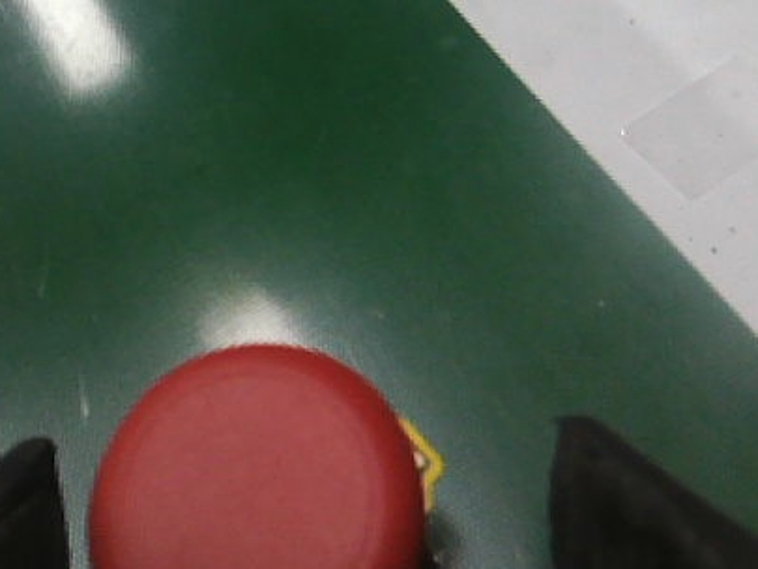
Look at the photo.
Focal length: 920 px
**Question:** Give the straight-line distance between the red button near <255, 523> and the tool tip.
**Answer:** Estimated at 1.7 centimetres.

